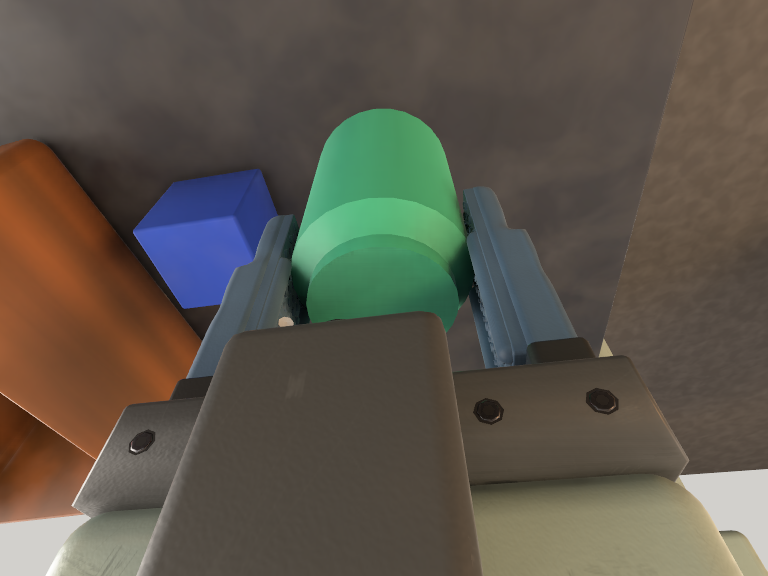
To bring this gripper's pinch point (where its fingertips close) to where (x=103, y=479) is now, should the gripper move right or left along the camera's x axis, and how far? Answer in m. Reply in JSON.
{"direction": "left", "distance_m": 0.047}

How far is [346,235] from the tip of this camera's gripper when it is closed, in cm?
4.2

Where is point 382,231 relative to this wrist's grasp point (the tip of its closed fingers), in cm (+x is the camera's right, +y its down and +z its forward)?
(0.0, 0.5, -4.2)

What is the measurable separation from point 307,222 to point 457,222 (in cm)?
4.6

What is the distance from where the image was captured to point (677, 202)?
114.2cm

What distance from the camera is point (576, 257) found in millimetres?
311

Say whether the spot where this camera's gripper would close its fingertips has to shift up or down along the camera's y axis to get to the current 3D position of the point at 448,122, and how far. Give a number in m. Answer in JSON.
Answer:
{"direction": "up", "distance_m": 0.078}

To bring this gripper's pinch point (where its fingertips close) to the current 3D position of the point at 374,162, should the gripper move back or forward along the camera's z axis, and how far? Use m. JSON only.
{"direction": "back", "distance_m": 0.022}

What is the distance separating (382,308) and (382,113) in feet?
0.30

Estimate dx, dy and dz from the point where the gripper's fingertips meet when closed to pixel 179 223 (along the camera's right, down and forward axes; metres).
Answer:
(-0.110, -0.014, 0.066)

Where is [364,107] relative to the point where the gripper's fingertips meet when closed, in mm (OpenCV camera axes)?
(-11, -84, 83)

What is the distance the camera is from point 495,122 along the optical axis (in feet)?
0.81

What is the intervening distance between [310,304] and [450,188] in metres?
0.07

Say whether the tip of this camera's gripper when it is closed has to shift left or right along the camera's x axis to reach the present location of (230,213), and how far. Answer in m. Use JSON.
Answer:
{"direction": "left", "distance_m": 0.082}

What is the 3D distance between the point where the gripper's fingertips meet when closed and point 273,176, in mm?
142

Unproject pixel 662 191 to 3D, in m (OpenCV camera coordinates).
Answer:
(0.755, -0.262, 1.120)

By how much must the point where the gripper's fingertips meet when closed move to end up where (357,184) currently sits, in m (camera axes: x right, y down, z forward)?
(-0.008, -0.011, -0.032)

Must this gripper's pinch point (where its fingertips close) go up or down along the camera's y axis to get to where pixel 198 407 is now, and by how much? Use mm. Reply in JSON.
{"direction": "down", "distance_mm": 43}

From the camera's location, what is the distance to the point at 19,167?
231mm

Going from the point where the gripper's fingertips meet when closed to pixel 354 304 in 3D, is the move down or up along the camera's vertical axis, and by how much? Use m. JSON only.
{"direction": "down", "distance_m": 0.026}
